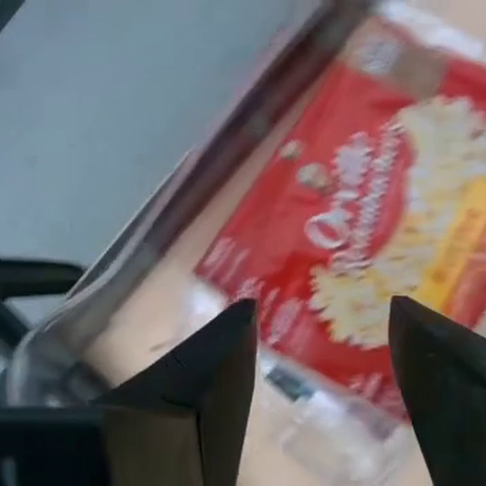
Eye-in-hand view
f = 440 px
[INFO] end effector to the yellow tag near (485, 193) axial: 3.7in
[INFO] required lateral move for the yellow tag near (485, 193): Right
